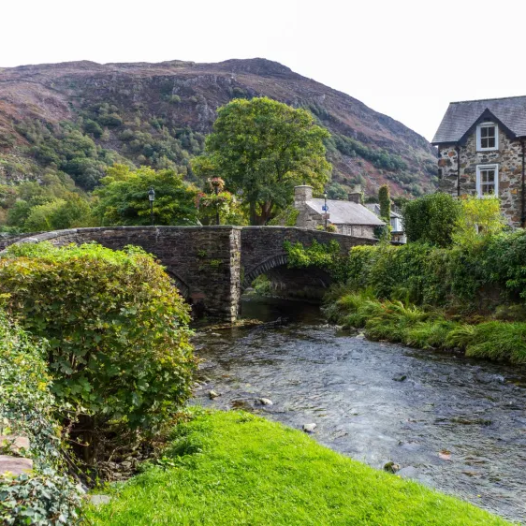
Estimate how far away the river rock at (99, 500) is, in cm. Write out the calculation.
Endpoints: (88, 500), (110, 500)
Actual size ~ 20.0 cm
Size in the image = 110 - 88 = 22 px
Focal length ~ 490 px
Depth = focal length * actual size / size in the image = 490 * 20.0 / 22 = 445.5 cm
